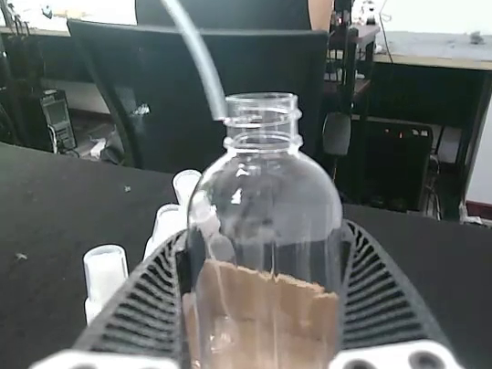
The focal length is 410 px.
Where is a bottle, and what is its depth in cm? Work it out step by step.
Location: (266, 208)
Edges: (188, 240), (340, 240)
Span in pixels = 340 - 188 = 152 px
Real span ≈ 4.2 cm
Depth = focal length × real span / span in pixels = 410 × 4.2 / 152 = 11.3 cm
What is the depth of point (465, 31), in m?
1.533
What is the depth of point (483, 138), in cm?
149.2
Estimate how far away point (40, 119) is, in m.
1.881
